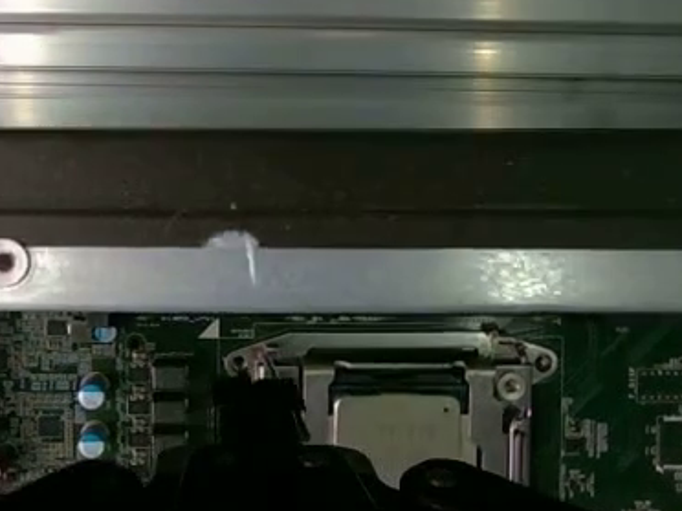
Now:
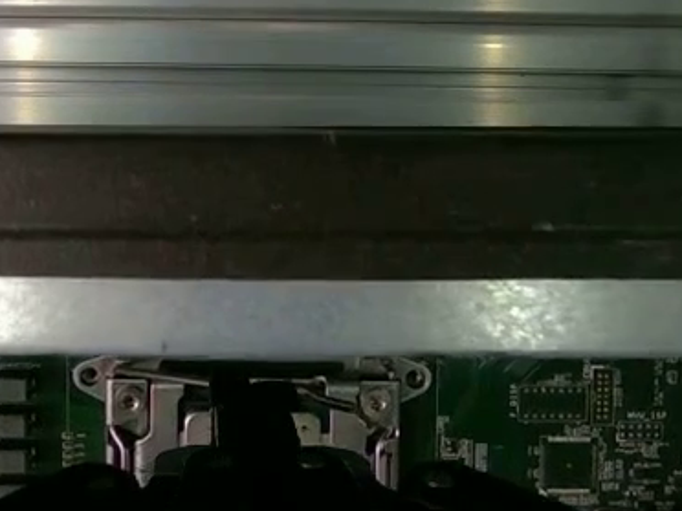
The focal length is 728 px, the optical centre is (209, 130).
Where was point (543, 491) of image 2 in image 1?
[660, 468]
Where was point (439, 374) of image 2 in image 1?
[563, 358]
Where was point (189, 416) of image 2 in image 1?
[338, 400]
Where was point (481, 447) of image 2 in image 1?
[602, 427]
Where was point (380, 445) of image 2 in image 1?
[514, 425]
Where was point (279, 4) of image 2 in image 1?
[406, 14]
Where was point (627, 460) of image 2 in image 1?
out of view
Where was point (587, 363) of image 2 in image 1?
out of view
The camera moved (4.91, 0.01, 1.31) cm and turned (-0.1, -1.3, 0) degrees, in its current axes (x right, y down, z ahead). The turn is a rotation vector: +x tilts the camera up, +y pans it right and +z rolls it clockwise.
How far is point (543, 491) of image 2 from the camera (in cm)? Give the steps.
In image 1: (660, 468)
Lens distortion: too large to triangulate
Depth ≈ 21.1 cm
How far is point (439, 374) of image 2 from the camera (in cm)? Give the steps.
In image 1: (563, 358)
Lens distortion: small
With the camera's turn undone = (563, 358) rotated by (0.1, 1.3, 0) degrees = (583, 359)
Shift in x = 583 − 439 = 144 px
Pixels from centre = 583 − 209 = 374 px
Depth = (focal length × move right − pixels from centre × move ahead) ÷ shift = (728 × 4.91 − 374 × 1.31) ÷ 144 = (3574.48 − 489.94) ÷ 144 = 3084.54 ÷ 144 = 21.4 cm
